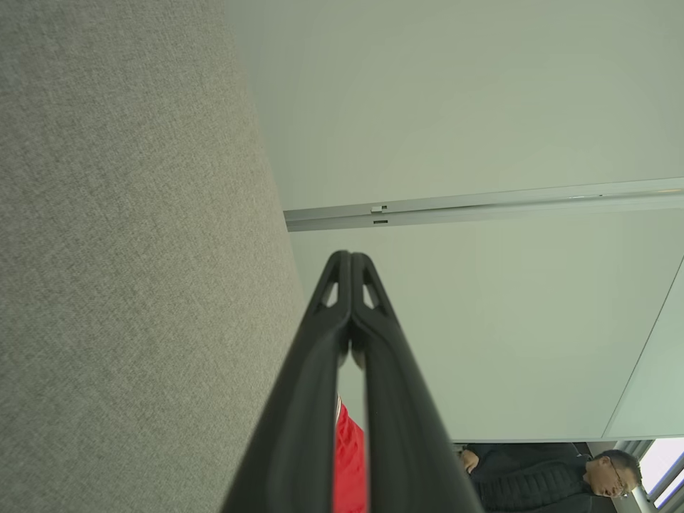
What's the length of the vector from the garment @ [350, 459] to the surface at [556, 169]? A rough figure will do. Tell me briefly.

Straight line: 693 millimeters.

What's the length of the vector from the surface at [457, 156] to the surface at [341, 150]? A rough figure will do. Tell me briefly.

Straight line: 241 millimeters.

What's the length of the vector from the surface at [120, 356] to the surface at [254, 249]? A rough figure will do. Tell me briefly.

Straight line: 169 millimeters.

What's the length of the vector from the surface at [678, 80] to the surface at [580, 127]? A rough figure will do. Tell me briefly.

Straight line: 183 millimeters.

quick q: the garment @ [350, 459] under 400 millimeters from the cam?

nope

